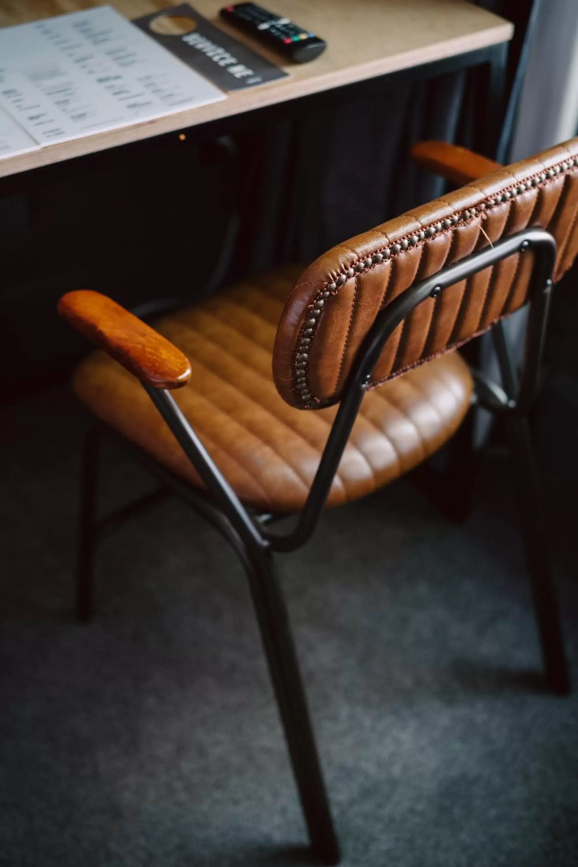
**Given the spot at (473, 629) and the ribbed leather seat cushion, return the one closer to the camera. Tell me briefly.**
That's the ribbed leather seat cushion.

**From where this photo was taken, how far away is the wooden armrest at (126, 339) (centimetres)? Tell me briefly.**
150 cm, roughly.

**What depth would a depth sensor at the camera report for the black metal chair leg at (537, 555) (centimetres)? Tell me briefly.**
Somewhere near 190 cm.

